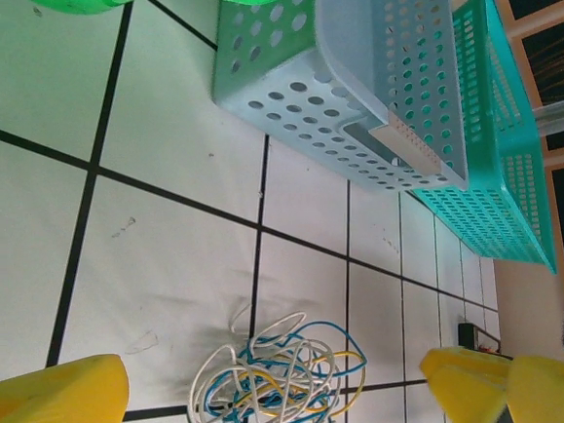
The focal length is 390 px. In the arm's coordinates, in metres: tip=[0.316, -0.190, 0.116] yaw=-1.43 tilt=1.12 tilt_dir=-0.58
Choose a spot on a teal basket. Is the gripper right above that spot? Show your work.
Teal basket: at (501, 217)
Where the gripper would land: (102, 361)
Error right in the picture ≈ 0.372 m
Error up in the picture ≈ 0.143 m
Picture right, in the arm's axes = (cos(yaw), sin(yaw)) = (cos(-1.43), sin(-1.43)) = (0.140, -0.990)
Picture up, in the arm's axes = (-sin(yaw), cos(yaw)) = (0.990, 0.140)
Move = error right × picture right + error up × picture up = 0.372 × (0.140, -0.990) + 0.143 × (0.990, 0.140) = (0.194, -0.348) m
New position = tip + move = (0.316, -0.190) + (0.194, -0.348) = (0.510, -0.538) m
Length of the move = √(0.194² + (-0.348)²) = 0.398 m
Lined up (within 0.02 m)? 0.398 ≥ 0.02, so no
